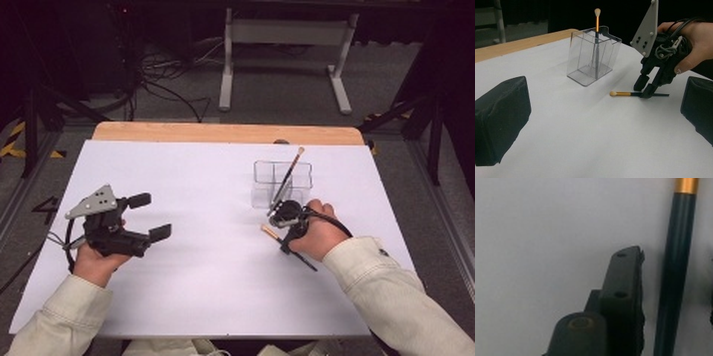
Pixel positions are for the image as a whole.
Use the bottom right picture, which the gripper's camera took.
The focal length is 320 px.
(1) what depth is point column 705, row 249 at
In metres, please.
Solution: 0.104 m
(2) i need the depth for the makeup brush @ column 673, row 274
In metres, please.
Solution: 0.101 m
(3) Is point column 548, row 245 farther from the camera than point column 632, row 321?
Solution: yes
